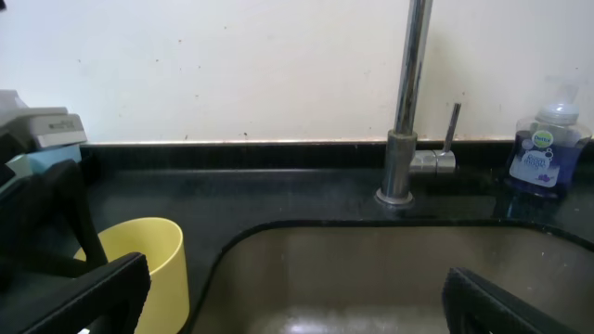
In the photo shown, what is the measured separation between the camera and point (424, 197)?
45.3 centimetres

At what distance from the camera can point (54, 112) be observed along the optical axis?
0.24 m

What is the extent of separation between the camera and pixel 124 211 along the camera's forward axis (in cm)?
44.2

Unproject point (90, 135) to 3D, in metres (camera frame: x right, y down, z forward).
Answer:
(-0.378, -0.063, 0.556)

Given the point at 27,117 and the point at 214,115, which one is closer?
the point at 27,117

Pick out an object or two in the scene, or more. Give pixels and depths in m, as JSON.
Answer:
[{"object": "soap bottle", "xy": [548, 147], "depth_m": 0.442}, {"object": "tap", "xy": [409, 102], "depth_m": 0.388}]

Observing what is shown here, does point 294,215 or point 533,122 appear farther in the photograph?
point 533,122

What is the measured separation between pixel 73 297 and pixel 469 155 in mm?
588

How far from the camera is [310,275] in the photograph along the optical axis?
0.39 meters

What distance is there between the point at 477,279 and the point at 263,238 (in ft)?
1.05

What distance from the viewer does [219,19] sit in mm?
466

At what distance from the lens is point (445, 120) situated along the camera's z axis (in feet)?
1.73

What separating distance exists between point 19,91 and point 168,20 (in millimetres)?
305

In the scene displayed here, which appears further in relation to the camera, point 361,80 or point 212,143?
point 212,143

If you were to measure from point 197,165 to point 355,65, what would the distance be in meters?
0.32

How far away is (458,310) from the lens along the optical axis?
0.09 meters

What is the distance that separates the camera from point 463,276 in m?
0.09

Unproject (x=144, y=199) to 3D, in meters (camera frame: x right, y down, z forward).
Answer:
(-0.235, 0.045, 0.471)
